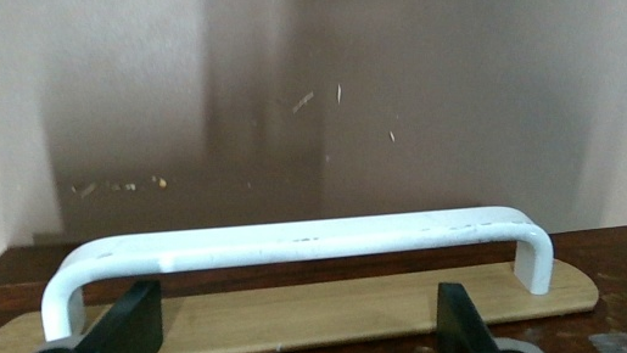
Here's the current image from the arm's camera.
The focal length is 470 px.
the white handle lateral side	Left.
